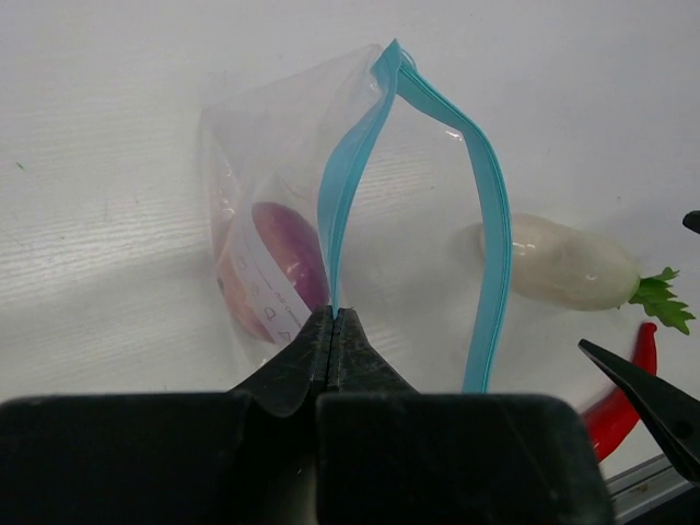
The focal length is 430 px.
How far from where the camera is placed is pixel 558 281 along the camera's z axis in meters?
0.294

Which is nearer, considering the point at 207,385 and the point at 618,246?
the point at 207,385

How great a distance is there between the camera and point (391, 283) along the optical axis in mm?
306

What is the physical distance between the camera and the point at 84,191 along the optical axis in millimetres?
250

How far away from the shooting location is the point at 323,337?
112mm

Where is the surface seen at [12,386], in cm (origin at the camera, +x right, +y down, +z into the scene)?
(-19.5, 6.8, 24.3)

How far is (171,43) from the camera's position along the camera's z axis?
0.260m

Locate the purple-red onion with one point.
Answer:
(279,268)

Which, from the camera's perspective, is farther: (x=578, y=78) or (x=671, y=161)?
(x=671, y=161)

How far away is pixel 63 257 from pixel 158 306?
5.9 centimetres

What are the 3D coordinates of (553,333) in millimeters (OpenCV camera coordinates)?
(164, 52, 347)

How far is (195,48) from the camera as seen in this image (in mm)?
264

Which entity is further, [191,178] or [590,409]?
[590,409]

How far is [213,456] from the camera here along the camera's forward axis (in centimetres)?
3.2

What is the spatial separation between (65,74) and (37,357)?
164mm

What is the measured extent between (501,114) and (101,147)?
27.8 centimetres

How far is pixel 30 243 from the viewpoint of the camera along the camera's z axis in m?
0.243

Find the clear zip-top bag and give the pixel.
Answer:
(284, 220)

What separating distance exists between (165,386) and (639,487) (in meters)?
0.401
